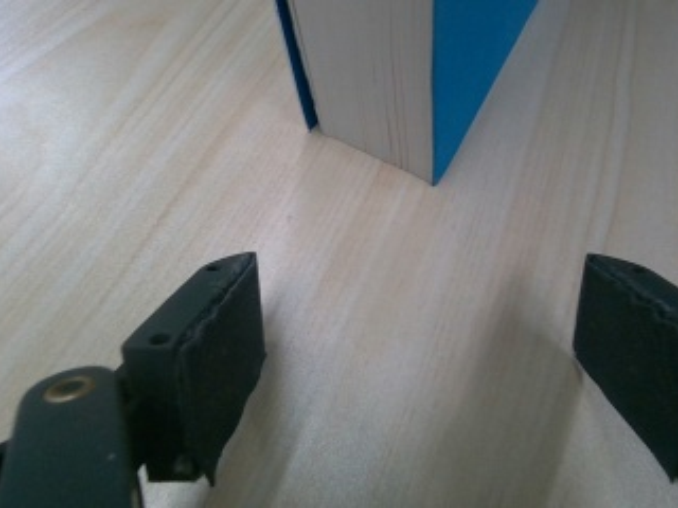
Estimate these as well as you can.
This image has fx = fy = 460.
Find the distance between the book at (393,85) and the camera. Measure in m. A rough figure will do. ~0.11 m.
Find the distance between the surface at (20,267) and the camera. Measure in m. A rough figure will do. ~0.12 m.
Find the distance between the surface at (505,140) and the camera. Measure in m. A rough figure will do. ~0.14 m.
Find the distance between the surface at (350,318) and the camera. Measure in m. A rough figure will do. ~0.11 m.
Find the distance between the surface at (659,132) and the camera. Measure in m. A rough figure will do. ~0.14 m.
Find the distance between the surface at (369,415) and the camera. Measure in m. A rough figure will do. ~0.10 m.
